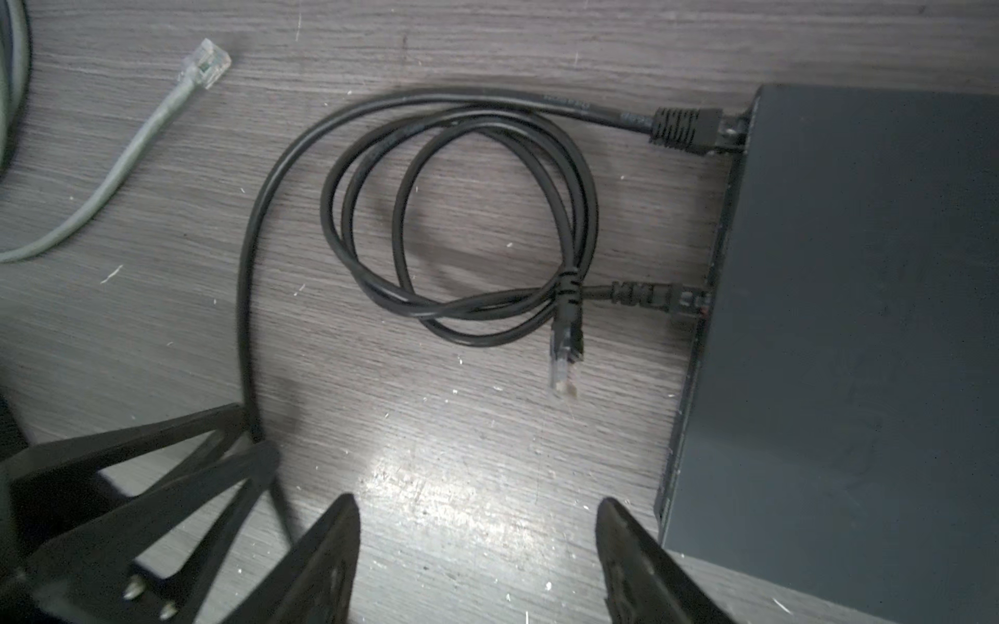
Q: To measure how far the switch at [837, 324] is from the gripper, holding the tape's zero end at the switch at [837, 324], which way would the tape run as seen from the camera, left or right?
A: left
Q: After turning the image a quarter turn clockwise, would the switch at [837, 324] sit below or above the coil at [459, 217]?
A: below
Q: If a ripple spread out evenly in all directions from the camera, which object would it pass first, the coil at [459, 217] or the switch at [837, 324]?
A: the switch
